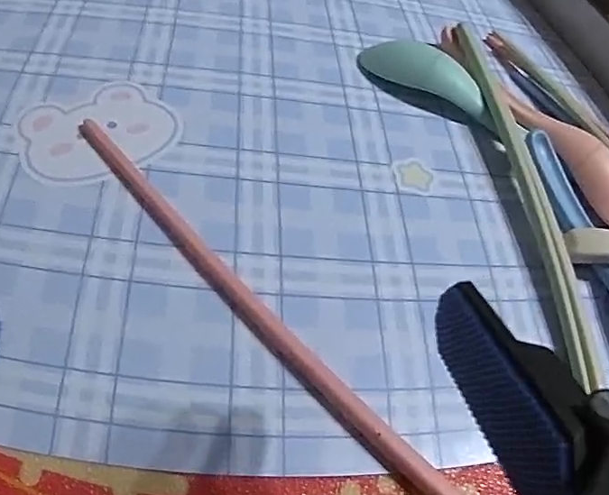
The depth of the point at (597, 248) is 22.2cm.
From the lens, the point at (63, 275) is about 17.7cm away.
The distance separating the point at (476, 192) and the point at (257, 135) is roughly 10.2cm.
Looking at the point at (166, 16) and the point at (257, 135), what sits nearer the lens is the point at (257, 135).
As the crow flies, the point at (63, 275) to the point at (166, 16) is 16.3cm.
